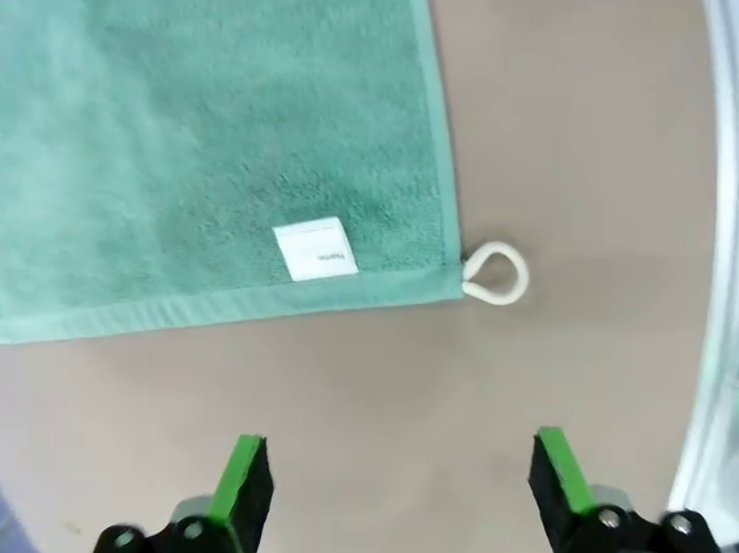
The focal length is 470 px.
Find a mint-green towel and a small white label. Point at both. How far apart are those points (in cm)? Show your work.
Mint-green towel: pixel (167, 127), depth ≈ 20.3 cm
Small white label: pixel (316, 251), depth ≈ 22.1 cm
Offset in the image plane ≈ 9.9 cm
Depth offset = 22.1 − 20.3 = 1.8 cm
Distance = √(offset in the image plane² + depth offset²) = √(9.9² + 1.8²) = 10.1 cm
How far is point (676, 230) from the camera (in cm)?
20.3
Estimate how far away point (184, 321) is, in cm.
24.1
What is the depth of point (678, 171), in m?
0.19
